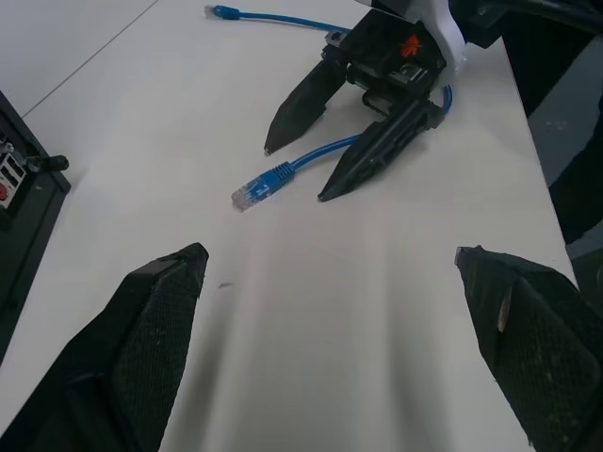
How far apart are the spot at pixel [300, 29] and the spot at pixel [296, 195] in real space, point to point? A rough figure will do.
Approx. 22 cm
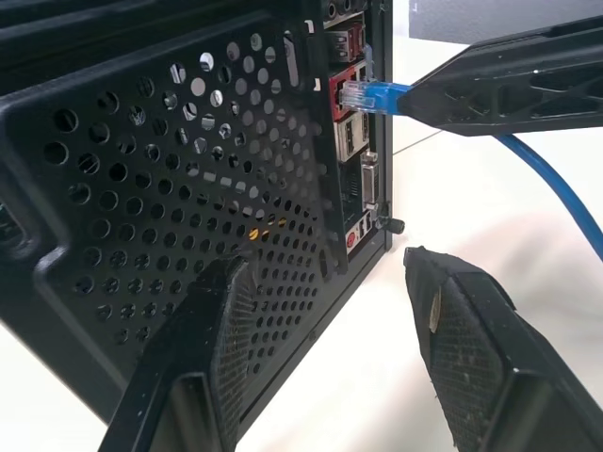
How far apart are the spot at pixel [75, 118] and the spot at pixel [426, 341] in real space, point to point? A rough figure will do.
Approx. 9 cm
